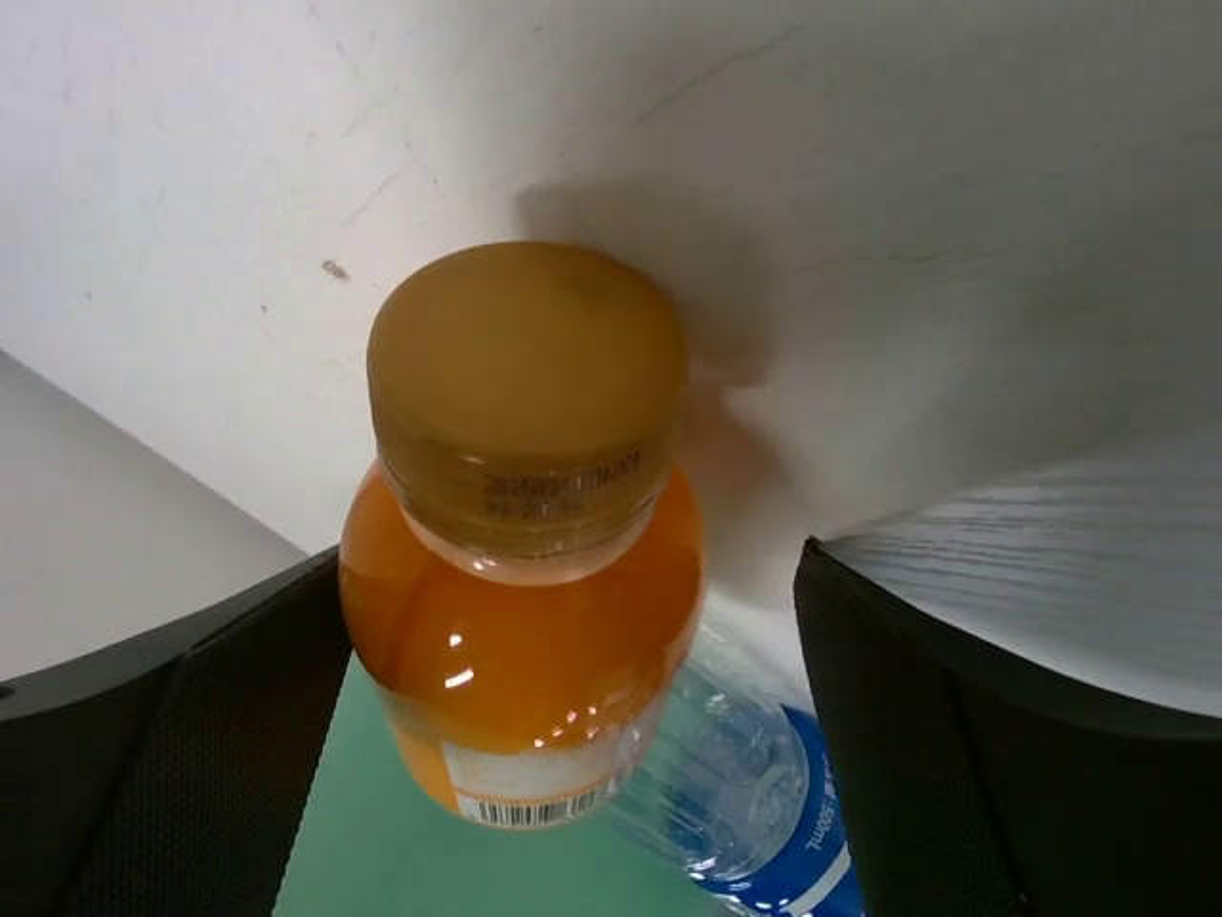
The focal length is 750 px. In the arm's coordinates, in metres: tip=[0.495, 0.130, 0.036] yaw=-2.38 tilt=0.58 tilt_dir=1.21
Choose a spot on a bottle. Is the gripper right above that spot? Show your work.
Bottle: pixel (524, 539)
Where the gripper would land: (634, 469)
Gap right in the picture ≈ 0.006 m, after correcting for the viewing angle (in raw pixels, the point is left of the landing spot)
Gap up in the picture ≈ 0.062 m, after correcting for the viewing angle (in raw pixels, the point is below the landing spot)
Picture right, in the arm's axes = (cos(yaw), sin(yaw)) = (cos(-2.38), sin(-2.38)) = (-0.724, -0.690)
Picture up, in the arm's axes = (-sin(yaw), cos(yaw)) = (0.690, -0.724)
Move = gap right * picture right + gap up * picture up = 0.006 * (-0.724, -0.690) + 0.062 * (0.690, -0.724) = (0.038, -0.049) m
Goal = tip + move = (0.495, 0.130) + (0.038, -0.049) = (0.533, 0.081) m
Length of the move = sqrt(0.038^2 + (-0.049)^2) = 0.062 m
Lined up (within 0.02 m)? 0.062 >= 0.02, so no
